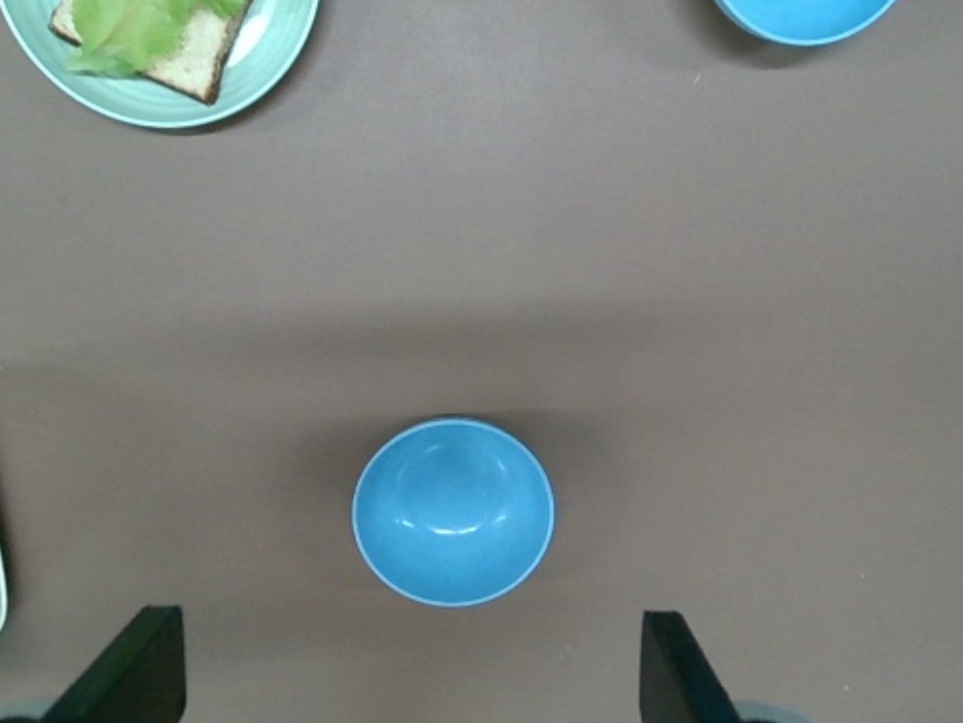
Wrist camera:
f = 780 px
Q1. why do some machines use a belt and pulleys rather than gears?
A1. Belts run quietly, absorb shock and can link shafts that are far apart.

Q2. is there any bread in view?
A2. Yes, there is

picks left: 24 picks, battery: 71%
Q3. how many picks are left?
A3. 24 picks

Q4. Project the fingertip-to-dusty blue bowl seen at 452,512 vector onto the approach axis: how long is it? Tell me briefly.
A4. I'd say 389 mm.

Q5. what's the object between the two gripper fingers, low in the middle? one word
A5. Bowl

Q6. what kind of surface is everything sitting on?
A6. A plain grey-brown tabletop

